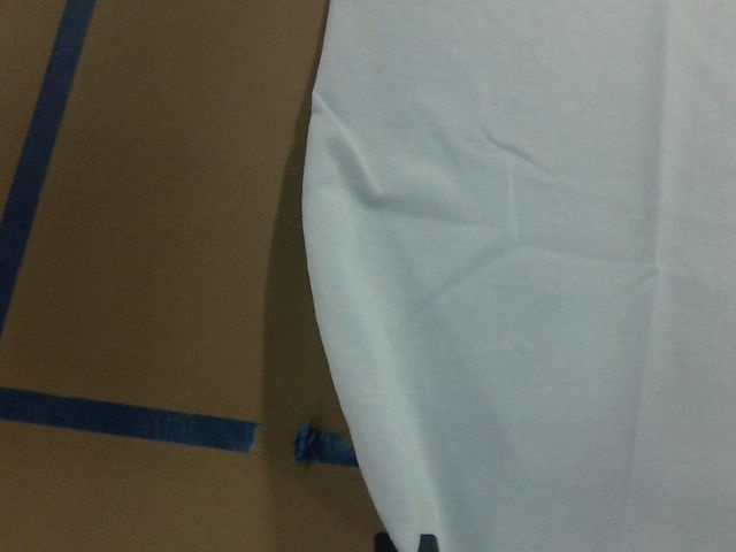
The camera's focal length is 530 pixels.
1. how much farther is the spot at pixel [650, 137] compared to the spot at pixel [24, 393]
3.9 cm
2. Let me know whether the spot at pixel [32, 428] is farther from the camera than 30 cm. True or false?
False
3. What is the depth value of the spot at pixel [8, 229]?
18.5 cm
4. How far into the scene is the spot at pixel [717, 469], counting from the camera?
19.7 cm
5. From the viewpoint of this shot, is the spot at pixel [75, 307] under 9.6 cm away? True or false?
False
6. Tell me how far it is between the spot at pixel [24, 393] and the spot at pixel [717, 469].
24.6 cm
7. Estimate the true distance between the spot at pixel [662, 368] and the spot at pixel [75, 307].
21.3 cm
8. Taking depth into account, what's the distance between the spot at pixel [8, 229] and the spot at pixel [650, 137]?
24.4 cm
